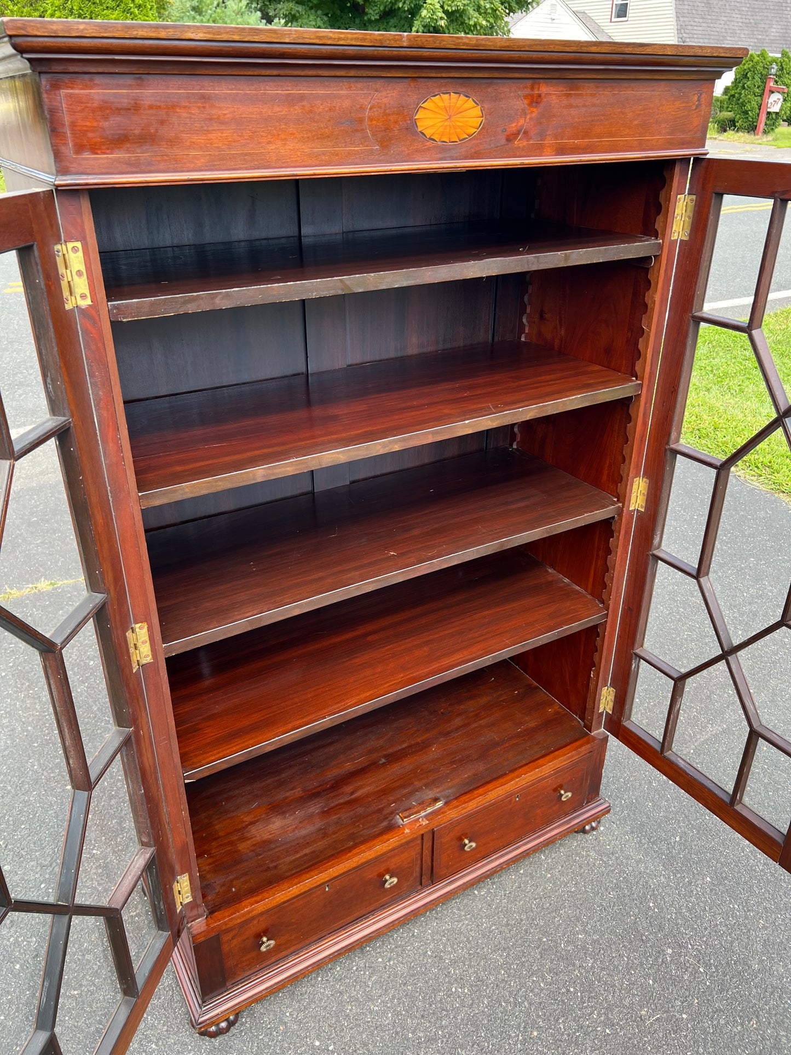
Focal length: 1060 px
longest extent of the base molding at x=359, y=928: 0.9 meters
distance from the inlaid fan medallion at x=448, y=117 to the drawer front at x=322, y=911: 1.5 meters
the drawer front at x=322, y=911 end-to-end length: 0.5 meters
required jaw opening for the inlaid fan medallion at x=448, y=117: 0.1 meters
